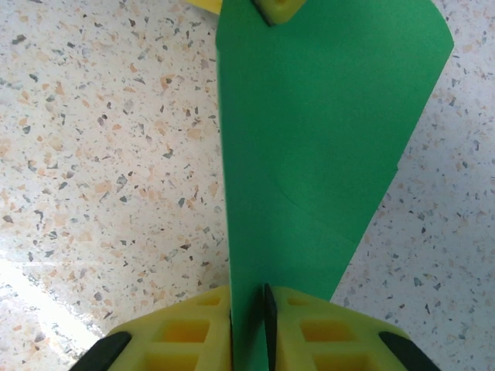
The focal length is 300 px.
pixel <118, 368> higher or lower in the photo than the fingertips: lower
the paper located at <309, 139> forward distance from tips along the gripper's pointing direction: 4.0 cm
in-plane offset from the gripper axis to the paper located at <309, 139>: 2.1 cm right and 3.9 cm up
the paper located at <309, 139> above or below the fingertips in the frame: above
